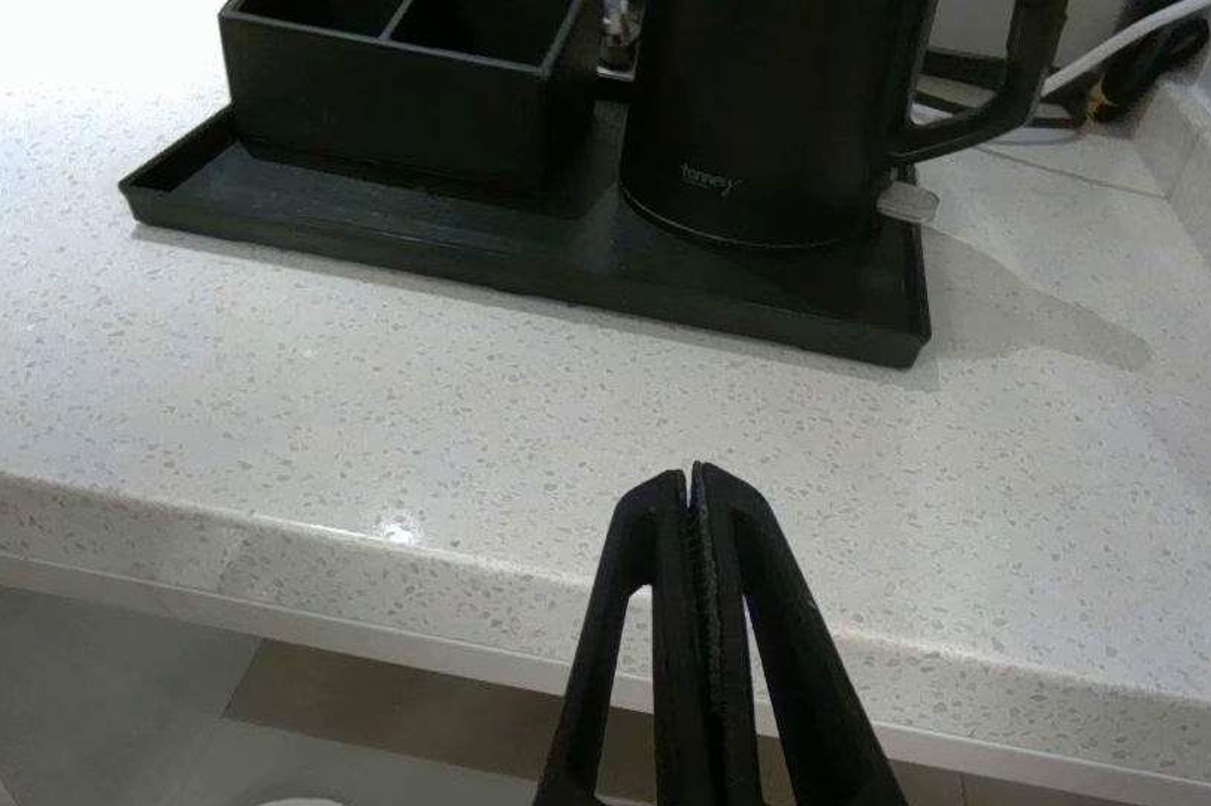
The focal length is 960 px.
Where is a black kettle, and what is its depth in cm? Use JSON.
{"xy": [777, 130], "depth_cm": 41.7}
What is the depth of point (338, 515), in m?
0.297
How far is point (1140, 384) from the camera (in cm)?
41.6
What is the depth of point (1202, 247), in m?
0.514
